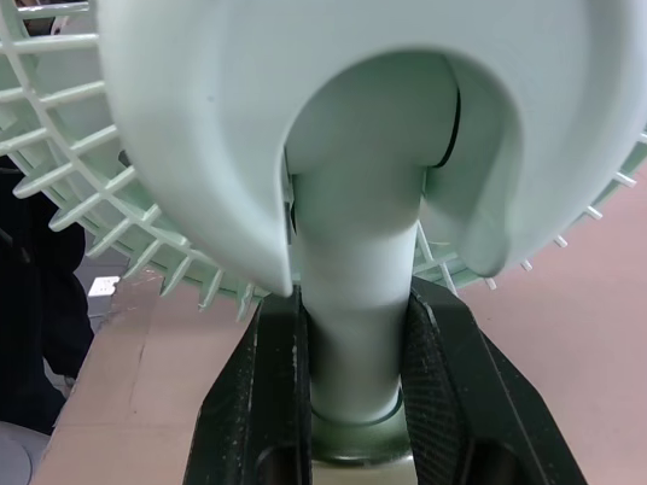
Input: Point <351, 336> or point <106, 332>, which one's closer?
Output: Point <351, 336>
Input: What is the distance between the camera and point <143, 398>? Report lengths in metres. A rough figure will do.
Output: 0.22 meters
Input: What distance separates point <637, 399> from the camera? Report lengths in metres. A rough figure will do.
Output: 0.21 meters
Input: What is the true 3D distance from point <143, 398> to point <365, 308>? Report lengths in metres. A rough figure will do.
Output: 0.18 meters
